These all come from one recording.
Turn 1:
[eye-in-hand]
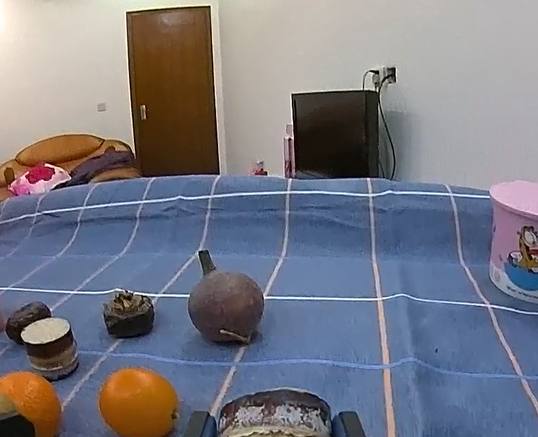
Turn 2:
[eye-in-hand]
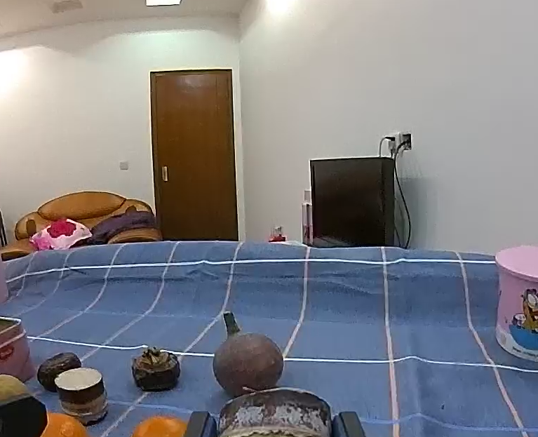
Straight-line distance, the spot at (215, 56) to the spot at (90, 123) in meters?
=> 1.52 m.
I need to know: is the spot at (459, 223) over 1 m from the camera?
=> Yes.
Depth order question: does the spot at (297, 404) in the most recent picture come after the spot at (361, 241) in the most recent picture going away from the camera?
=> No.
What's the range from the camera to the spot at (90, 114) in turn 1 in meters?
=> 4.12 m.
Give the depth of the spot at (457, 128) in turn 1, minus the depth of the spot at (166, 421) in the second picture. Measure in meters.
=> 1.16 m.
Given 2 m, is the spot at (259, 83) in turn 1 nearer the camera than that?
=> No.
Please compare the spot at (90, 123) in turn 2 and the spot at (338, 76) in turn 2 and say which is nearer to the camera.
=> The spot at (338, 76) in turn 2.
